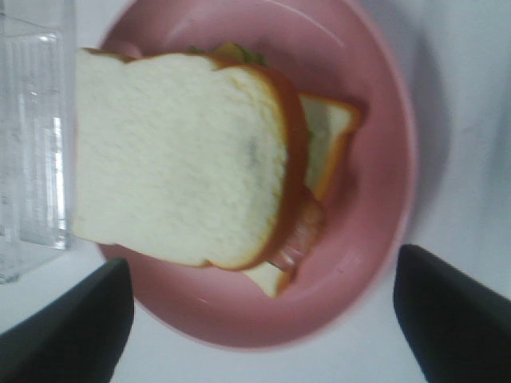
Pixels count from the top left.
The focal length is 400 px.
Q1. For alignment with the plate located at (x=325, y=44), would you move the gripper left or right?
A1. right

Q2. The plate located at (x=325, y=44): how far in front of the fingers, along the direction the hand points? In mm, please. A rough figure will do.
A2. approx. 101 mm

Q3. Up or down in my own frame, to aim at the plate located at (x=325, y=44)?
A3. up

